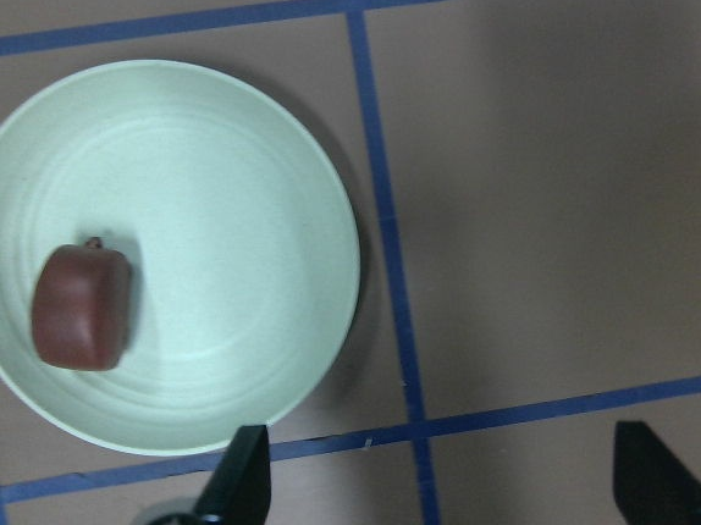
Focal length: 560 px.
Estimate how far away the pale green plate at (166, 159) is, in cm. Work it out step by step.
Physical size ≈ 19.9 cm
Edge pixels: (179, 62), (179, 453)
Apparent size = 453 − 62 = 391 px
Depth = focal length × physical size ÷ apparent size = 560 × 19.9 ÷ 391 = 28.5 cm
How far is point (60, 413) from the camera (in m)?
0.290
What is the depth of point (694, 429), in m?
0.330
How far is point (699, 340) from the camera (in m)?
0.327
